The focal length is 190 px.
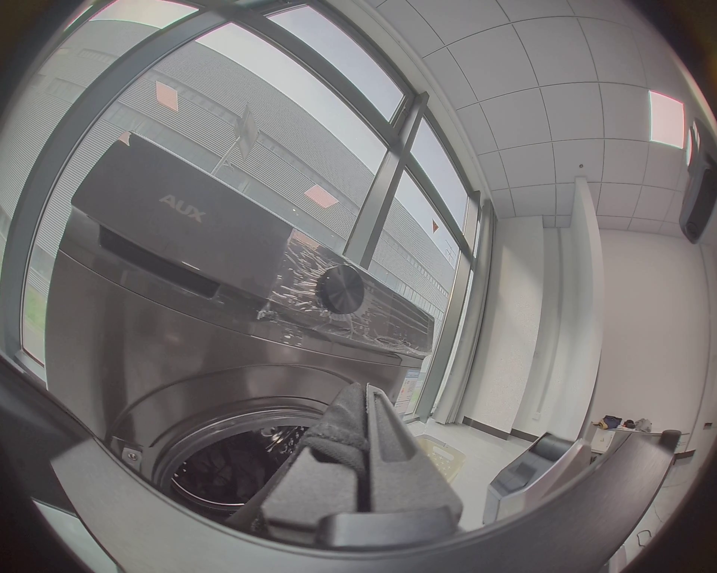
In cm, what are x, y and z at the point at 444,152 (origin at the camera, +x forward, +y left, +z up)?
(172.0, -95.2, 145.2)

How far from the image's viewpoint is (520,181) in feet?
5.352

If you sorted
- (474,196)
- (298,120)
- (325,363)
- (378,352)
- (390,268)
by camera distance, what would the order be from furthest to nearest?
(474,196), (390,268), (298,120), (378,352), (325,363)

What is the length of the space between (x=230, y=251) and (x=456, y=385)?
7.582 ft

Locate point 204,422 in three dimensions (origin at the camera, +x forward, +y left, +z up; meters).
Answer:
(0.147, 0.164, -0.149)

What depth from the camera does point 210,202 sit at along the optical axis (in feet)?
0.465

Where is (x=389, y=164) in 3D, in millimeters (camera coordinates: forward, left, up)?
(1148, -217, 807)

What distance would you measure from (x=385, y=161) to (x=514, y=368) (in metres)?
2.418

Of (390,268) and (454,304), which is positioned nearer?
(390,268)

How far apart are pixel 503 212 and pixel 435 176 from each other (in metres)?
1.402

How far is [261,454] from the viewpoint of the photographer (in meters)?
0.350

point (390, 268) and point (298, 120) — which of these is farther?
point (390, 268)

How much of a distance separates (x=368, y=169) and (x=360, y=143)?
0.185 meters

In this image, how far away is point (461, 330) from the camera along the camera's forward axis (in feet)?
6.594

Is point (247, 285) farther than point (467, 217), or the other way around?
point (467, 217)

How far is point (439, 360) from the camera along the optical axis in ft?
6.108

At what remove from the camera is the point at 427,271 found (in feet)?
5.462

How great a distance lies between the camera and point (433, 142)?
158.3 cm

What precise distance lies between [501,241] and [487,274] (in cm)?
60.5

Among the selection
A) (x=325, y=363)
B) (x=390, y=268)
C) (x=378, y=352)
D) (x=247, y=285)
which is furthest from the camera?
(x=390, y=268)

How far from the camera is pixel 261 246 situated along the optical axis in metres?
0.176

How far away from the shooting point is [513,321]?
1.852m

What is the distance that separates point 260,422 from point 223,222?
0.224 metres
